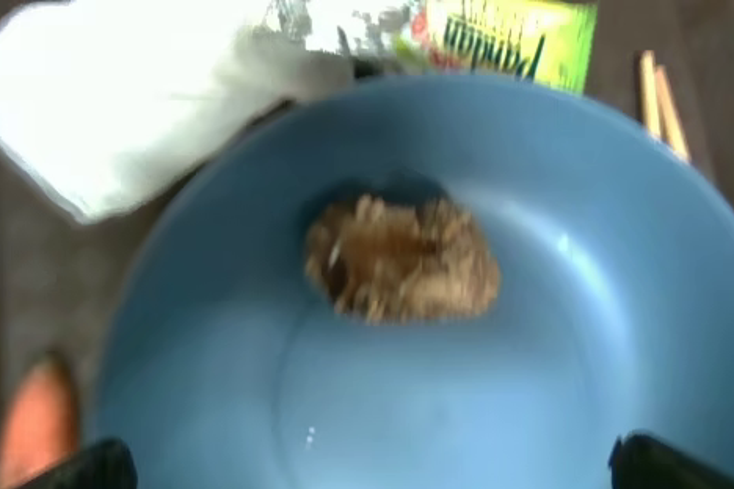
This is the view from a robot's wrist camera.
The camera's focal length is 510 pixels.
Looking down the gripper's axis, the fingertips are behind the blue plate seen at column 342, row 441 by 6.3 centimetres.
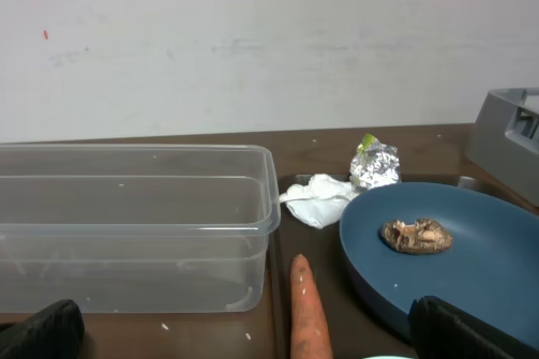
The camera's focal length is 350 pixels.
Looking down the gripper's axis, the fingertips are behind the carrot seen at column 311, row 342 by 9.5 centimetres.
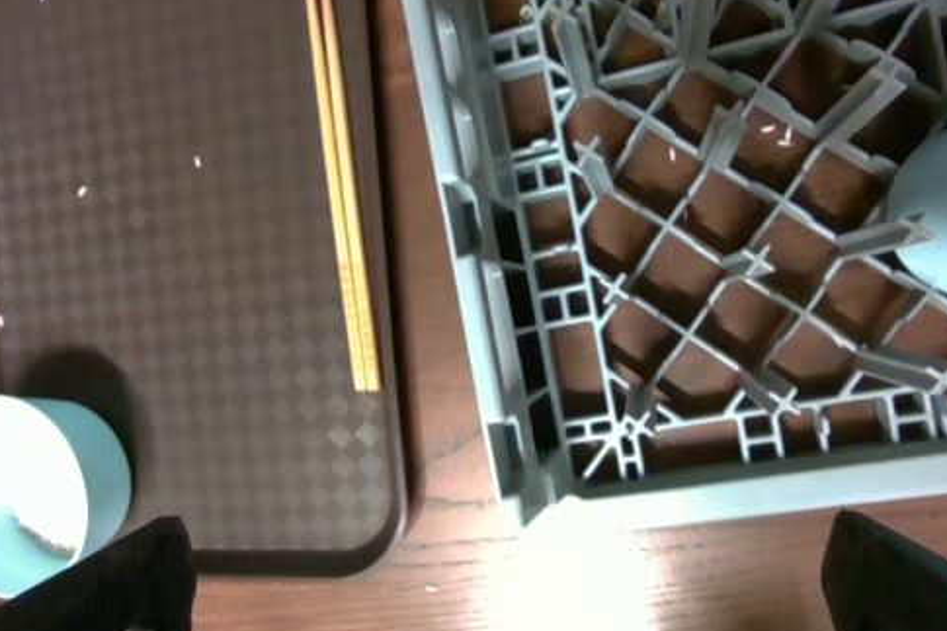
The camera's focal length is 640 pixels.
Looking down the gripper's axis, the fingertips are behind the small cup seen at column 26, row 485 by 25.4 centimetres.
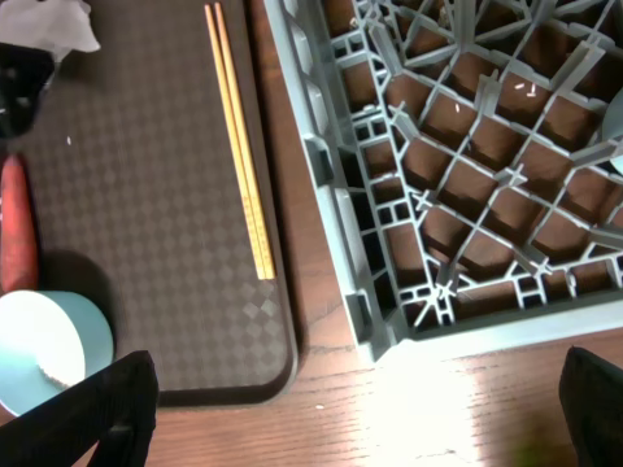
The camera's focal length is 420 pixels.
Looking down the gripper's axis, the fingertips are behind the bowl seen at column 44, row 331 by 25.2 centimetres.
